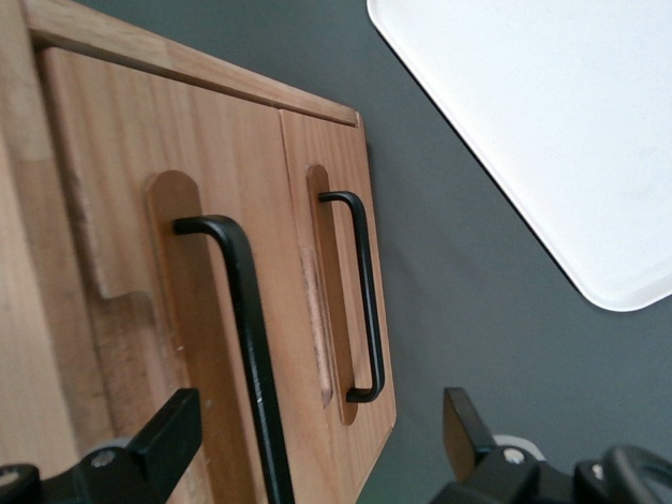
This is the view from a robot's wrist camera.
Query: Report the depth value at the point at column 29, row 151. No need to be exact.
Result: 13 centimetres
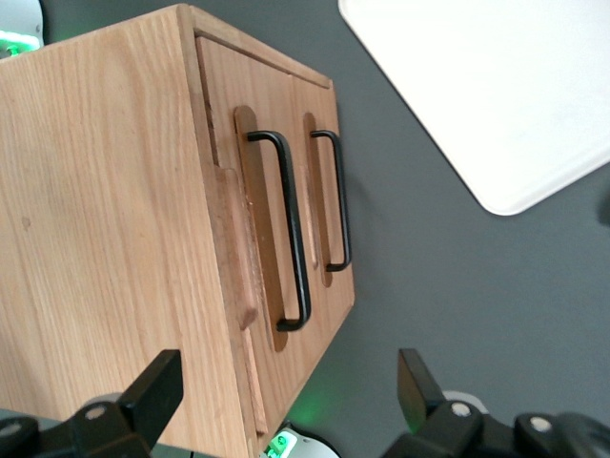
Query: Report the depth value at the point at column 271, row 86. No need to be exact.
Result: 34 centimetres
